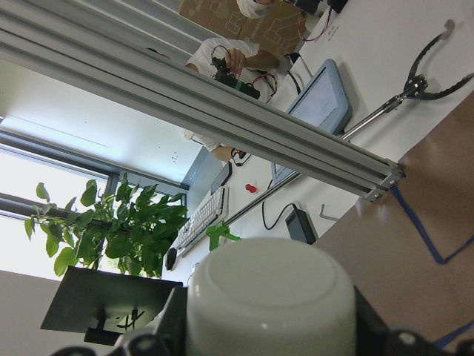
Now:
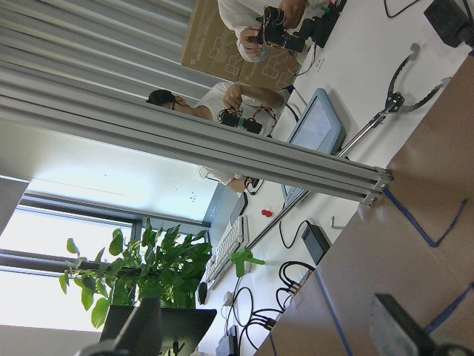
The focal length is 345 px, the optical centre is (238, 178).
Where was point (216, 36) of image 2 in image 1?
out of view
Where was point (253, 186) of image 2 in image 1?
[240, 157]
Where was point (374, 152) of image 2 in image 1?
[381, 141]
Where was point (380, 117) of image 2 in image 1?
[396, 102]
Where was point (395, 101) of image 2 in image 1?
[416, 86]
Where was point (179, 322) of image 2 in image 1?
[141, 291]
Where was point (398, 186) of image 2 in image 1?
[410, 186]
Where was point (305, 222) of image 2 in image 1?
[291, 205]
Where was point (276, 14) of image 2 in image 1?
out of view
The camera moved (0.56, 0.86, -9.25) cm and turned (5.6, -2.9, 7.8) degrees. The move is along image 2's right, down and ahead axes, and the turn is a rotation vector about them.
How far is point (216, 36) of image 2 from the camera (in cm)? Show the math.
Same point in image 1: out of view, so can't triangulate
Estimated depth ~ 271.6 cm
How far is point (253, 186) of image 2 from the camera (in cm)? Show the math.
Same point in image 1: (240, 157)
Lens distortion: small
Without the rotation = (240, 157) rotated by (-5.6, 2.9, -7.8) degrees = (257, 189)
Parallax in x = 257 - 253 = 4 px, too small to triangulate
Estimated depth ~ 133.8 cm
